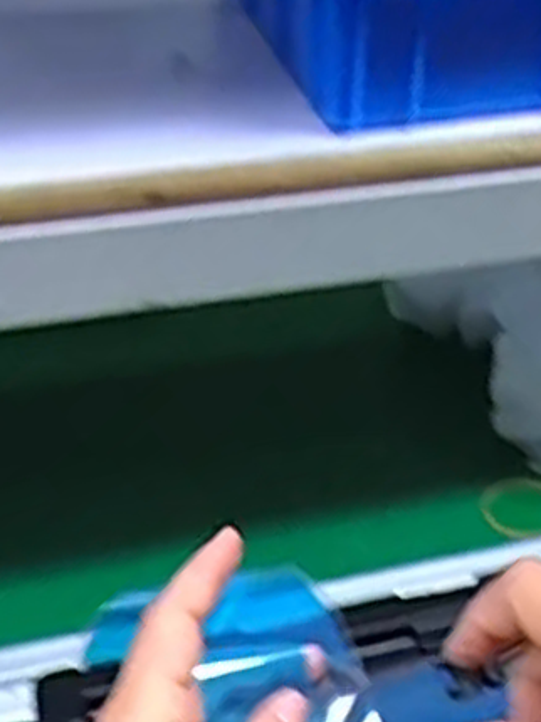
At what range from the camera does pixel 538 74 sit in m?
0.446

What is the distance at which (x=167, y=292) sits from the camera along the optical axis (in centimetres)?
44.1

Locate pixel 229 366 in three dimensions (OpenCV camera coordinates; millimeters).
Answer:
(-24, 4, 697)

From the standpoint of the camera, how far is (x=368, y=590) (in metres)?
0.577

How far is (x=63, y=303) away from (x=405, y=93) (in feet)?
0.481

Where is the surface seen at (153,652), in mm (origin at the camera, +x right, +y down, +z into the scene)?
(-36, 90, 364)

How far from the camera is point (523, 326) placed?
0.622m

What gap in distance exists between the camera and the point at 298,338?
69.5cm

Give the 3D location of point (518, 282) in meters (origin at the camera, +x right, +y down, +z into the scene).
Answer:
(0.134, -0.042, 0.630)

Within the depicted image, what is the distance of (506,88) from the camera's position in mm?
446

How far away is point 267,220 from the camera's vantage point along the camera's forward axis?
0.436m

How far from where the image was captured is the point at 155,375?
694mm

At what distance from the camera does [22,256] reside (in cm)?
42.9
